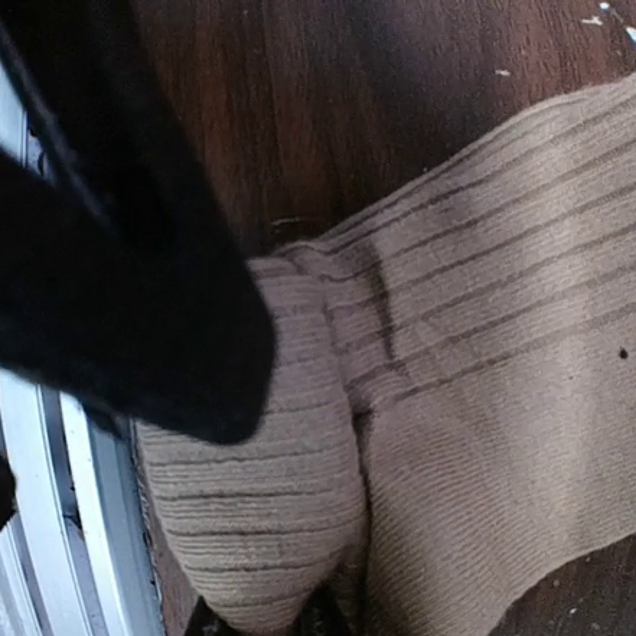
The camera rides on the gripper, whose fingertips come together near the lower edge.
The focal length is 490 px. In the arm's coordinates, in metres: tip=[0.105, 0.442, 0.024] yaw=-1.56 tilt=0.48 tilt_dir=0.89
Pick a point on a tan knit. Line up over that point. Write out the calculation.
Tan knit: at (492, 400)
Where the gripper would land: (268, 605)
Error right in the picture ≈ 0.040 m
Error up in the picture ≈ 0.045 m
Picture right, in the arm's axes = (cos(yaw), sin(yaw)) = (cos(-1.56), sin(-1.56)) = (0.011, -1.000)
Picture up, in the arm's axes = (-sin(yaw), cos(yaw)) = (1.000, 0.011)
Move = error right * picture right + error up * picture up = 0.040 * (0.011, -1.000) + 0.045 * (1.000, 0.011) = (0.045, -0.040) m
New position = tip + move = (0.105, 0.442) + (0.045, -0.040) = (0.150, 0.402) m
Distance to move = sqrt(0.045^2 + (-0.040)^2) = 0.060 m
Already lined up (within 0.02 m)? 0.060 >= 0.02, so no
